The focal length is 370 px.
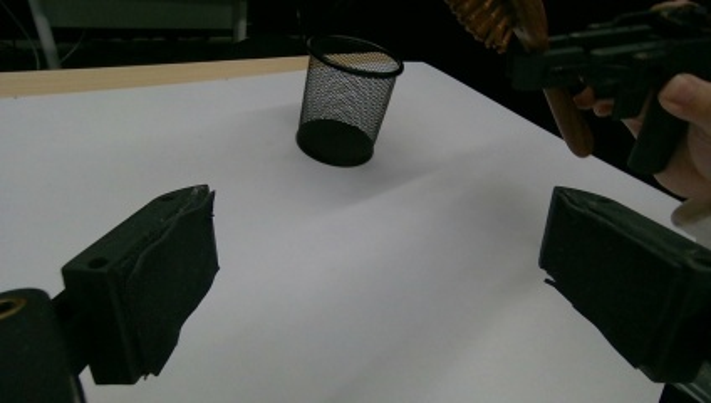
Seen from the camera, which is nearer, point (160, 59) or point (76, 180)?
point (76, 180)

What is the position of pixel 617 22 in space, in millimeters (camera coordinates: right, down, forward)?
(187, -127, 257)

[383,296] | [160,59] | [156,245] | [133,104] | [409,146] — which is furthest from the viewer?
[160,59]

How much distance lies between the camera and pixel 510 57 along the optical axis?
9.41 inches

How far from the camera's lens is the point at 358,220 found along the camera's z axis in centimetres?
30.7

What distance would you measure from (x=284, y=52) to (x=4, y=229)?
992 mm

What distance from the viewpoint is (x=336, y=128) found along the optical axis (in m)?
0.336

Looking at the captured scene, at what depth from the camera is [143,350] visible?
0.213ft

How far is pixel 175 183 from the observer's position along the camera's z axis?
28.9 cm

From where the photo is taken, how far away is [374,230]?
0.995 ft

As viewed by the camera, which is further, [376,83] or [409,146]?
[409,146]

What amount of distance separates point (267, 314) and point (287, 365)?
0.034 m

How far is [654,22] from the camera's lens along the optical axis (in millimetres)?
245

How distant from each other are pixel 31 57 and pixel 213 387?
6.233 ft

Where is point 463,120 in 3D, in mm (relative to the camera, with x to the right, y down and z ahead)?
(155, -116, 520)

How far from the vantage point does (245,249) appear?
0.257m

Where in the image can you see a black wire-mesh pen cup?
[346, 99]

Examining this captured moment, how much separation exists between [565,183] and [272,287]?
1.263ft
